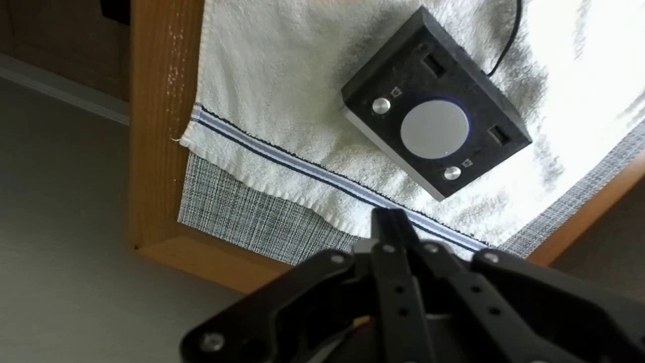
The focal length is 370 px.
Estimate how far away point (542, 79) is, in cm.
25.2
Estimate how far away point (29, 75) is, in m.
0.989
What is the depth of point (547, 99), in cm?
25.9
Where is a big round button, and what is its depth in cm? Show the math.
Pixel: (435, 128)
Edges: (400, 129), (469, 129)
Span in the image = 469 - 400 = 69 px
True span ≈ 4.0 cm
Distance = focal length × true span / span in the image = 370 × 4.0 / 69 = 21.4 cm
